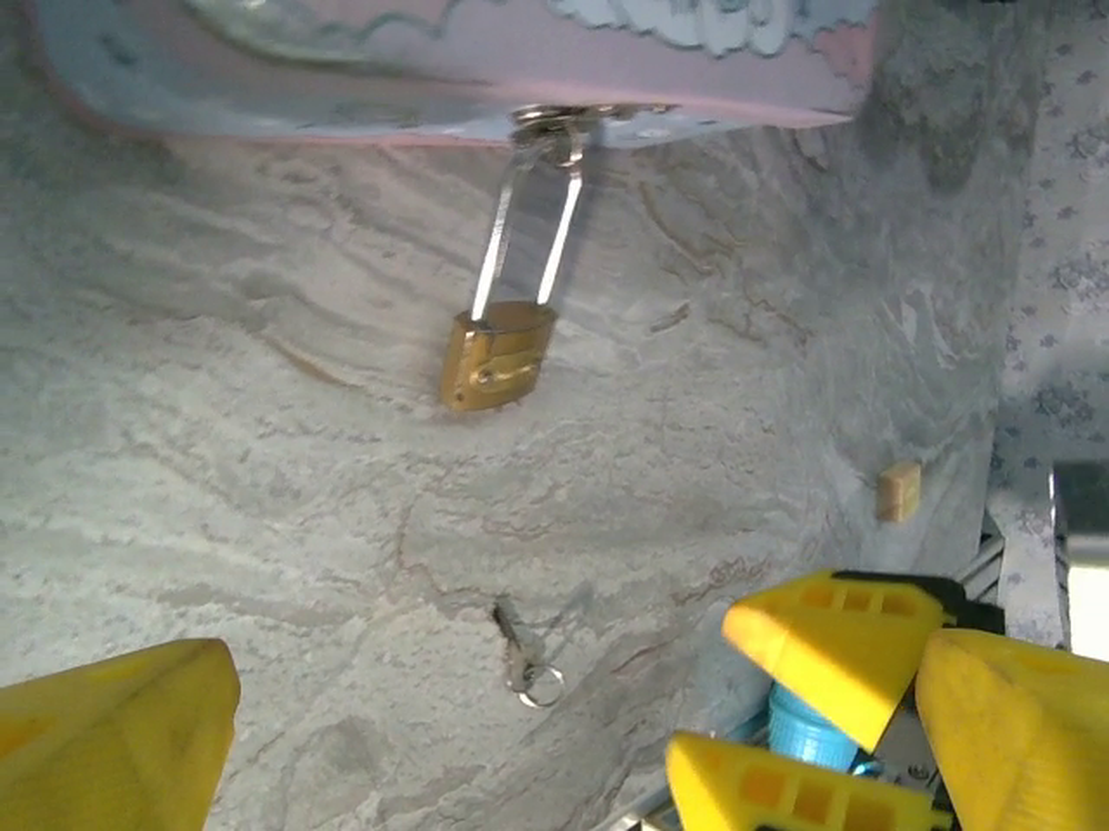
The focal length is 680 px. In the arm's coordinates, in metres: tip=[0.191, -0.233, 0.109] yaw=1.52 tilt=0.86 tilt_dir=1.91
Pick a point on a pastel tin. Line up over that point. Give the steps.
Pastel tin: at (347, 78)
Spot straight below the gripper: (268, 518)
Gap right in the image ≈ -0.017 m, ignoring height (the point only appears right of the landing spot because of the viewpoint)
Gap up in the image ≈ 0.076 m
Image right, in the arm's axes = (cos(yaw), sin(yaw)) = (cos(1.52), sin(1.52)) = (0.051, 0.999)
Image up, in the arm's axes = (-sin(yaw), cos(yaw)) = (-0.999, 0.051)
Move = gap right · image right + gap up · image up = -0.017 · (0.051, 0.999) + 0.076 · (-0.999, 0.051) = (-0.077, -0.013) m
Goal = tip + move = (0.191, -0.233) + (-0.077, -0.013) = (0.114, -0.246) m
Distance to move = √((-0.077)² + (-0.013)²) = 0.078 m
Lined up before the move (within 0.02 m)? 0.078 ≥ 0.02, so no
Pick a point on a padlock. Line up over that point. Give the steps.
Padlock: at (496, 357)
Spot straight below the gripper: (268, 518)
Gap right in the image ≈ 0.053 m
Gap up in the image ≈ 0.035 m
Image right, in the arm's axes = (cos(yaw), sin(yaw)) = (cos(1.52), sin(1.52)) = (0.051, 0.999)
Image up, in the arm's axes = (-sin(yaw), cos(yaw)) = (-0.999, 0.051)
Move = gap right · image right + gap up · image up = 0.053 · (0.051, 0.999) + 0.035 · (-0.999, 0.051) = (-0.032, 0.055) m
Goal = tip + move = (0.191, -0.233) + (-0.032, 0.055) = (0.159, -0.178) m
Distance to move = √((-0.032)² + 0.055²) = 0.064 m
Lined up before the move (within 0.02 m)? 0.064 ≥ 0.02, so no
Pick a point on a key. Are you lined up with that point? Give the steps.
Key: at (520, 650)
Spot straight below the gripper: (268, 518)
Gap right in the image ≈ 0.077 m
Gap up in the image ≈ -0.063 m
Image right, in the arm's axes = (cos(yaw), sin(yaw)) = (cos(1.52), sin(1.52)) = (0.051, 0.999)
Image up, in the arm's axes = (-sin(yaw), cos(yaw)) = (-0.999, 0.051)
Move = gap right · image right + gap up · image up = 0.077 · (0.051, 0.999) + (-0.063) · (-0.999, 0.051) = (0.067, 0.074) m
Goal = tip + move = (0.191, -0.233) + (0.067, 0.074) = (0.258, -0.159) m
Distance to move = √(0.067² + 0.074²) = 0.100 m
Lined up (within 0.02 m)? 0.100 ≥ 0.02, so no
